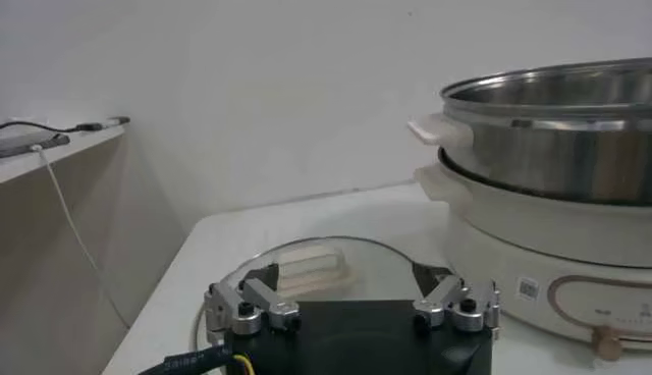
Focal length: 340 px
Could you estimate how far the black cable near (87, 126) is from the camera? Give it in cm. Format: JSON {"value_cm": 58.4}
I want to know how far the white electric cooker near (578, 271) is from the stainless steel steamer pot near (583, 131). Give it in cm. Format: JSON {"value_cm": 11.8}
